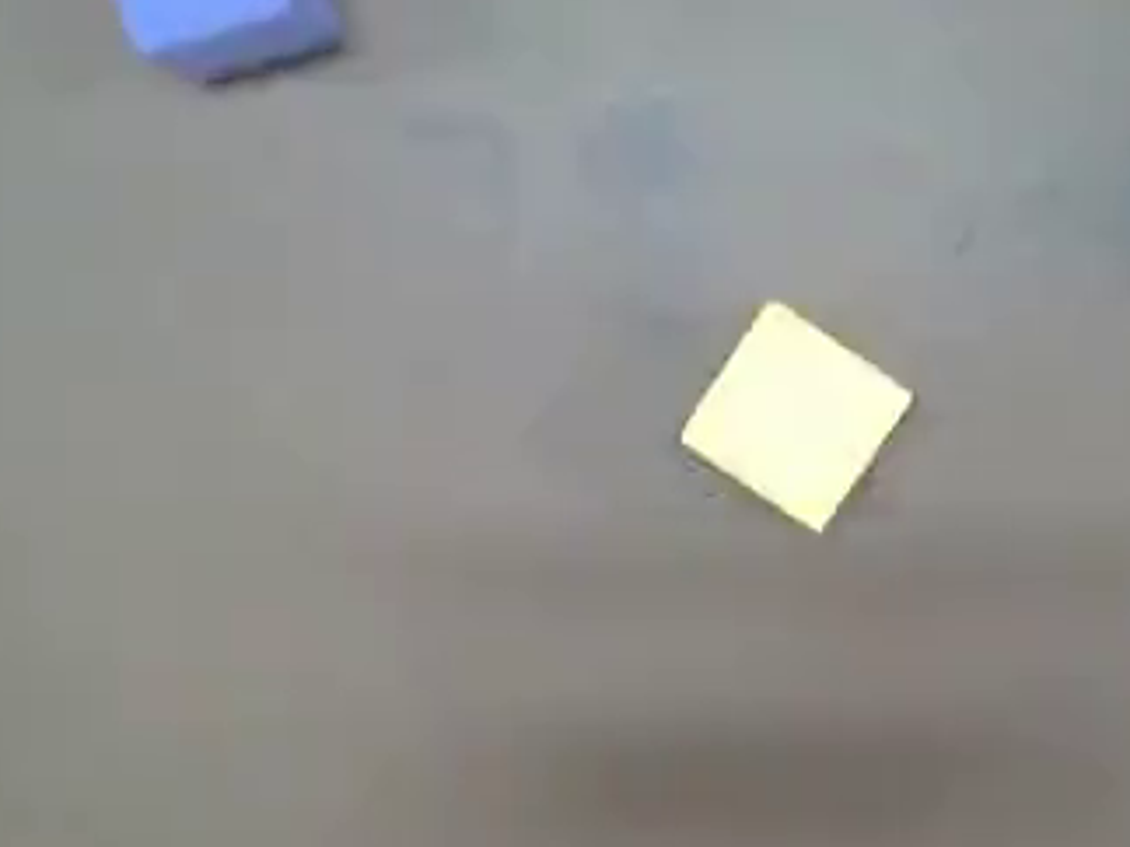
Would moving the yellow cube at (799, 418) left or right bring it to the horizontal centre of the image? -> left
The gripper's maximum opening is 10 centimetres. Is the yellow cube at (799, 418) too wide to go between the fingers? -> no
